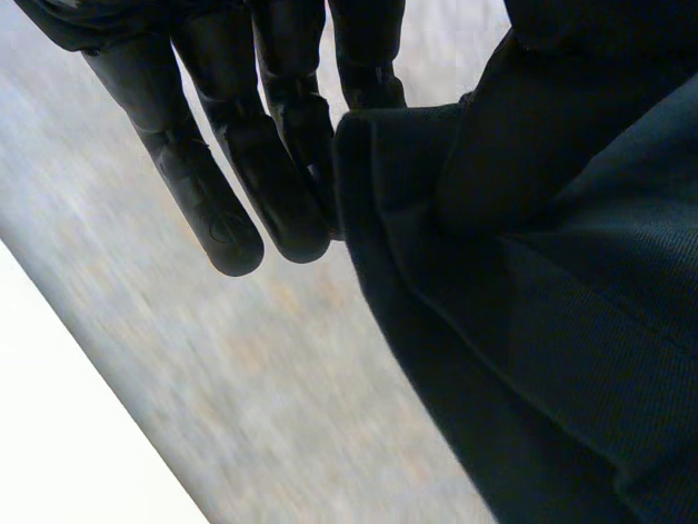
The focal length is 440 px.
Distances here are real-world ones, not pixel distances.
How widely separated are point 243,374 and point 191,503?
18.3 centimetres

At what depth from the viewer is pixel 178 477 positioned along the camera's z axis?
59.2 cm

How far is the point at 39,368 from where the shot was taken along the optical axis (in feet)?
1.771

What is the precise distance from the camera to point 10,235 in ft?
2.067

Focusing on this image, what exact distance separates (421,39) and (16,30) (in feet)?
1.970

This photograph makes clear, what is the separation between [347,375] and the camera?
595mm

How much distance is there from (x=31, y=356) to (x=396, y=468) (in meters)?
0.491

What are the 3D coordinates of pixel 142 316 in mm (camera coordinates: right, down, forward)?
(-291, 77, 613)

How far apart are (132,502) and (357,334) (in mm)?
339

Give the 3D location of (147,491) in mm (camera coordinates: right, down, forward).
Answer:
(-252, 286, 538)

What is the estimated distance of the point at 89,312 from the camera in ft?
2.024

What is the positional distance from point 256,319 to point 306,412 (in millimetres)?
144

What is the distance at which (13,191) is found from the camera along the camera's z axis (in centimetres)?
63.3

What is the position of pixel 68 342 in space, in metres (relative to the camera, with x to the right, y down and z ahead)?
(-0.386, 0.110, 0.595)

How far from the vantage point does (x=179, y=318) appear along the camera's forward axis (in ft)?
2.004

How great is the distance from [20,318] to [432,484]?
0.586 metres

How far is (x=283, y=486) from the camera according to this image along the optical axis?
0.588 meters

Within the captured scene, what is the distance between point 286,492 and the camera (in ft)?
1.925
